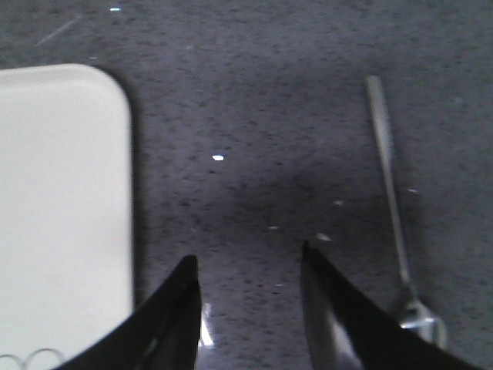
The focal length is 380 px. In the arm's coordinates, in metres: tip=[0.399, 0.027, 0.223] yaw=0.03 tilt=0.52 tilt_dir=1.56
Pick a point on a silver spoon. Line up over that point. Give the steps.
Silver spoon: pixel (391, 198)
Spot straight below the gripper: (248, 260)
Offset right in the image ≈ 0.087 m
Offset up in the image ≈ 0.035 m
Image right, in the arm's axes = (cos(yaw), sin(yaw)) = (cos(0.03), sin(0.03)) = (1.000, 0.030)
Image up, in the arm's axes = (-sin(yaw), cos(yaw)) = (-0.030, 1.000)
Move = offset right × image right + offset up × image up = 0.087 × (1.000, 0.030) + 0.035 × (-0.030, 1.000) = (0.086, 0.038) m
New position = tip + move = (0.399, 0.027) + (0.086, 0.038) = (0.485, 0.065) m
Length of the move = √(0.086² + 0.038²) = 0.094 m
Lined up to begin with (within 0.02 m)? 0.094 ≥ 0.02, so no
